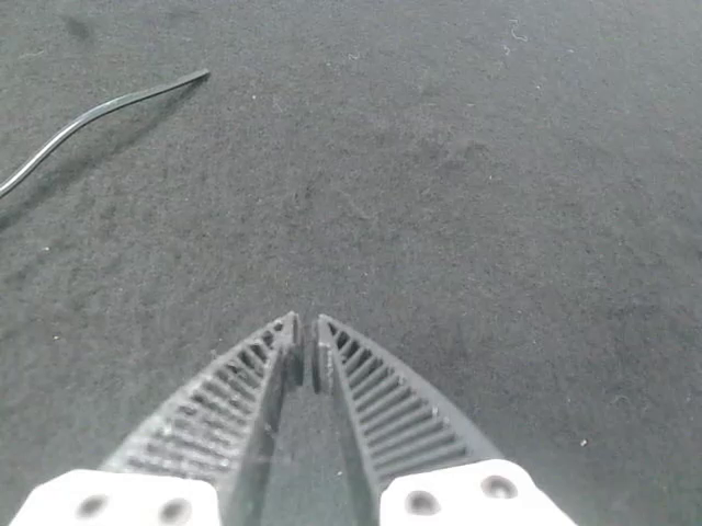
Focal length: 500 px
[request] How much farther off is pixel x=329, y=79 than pixel x=475, y=279?
[reply] 51 millimetres
[request] farther from camera: pixel x=299, y=434 or pixel x=91, y=277?
[reply] pixel x=91, y=277
[request] Give me the depth of pixel x=579, y=363.
[reply] 189 millimetres
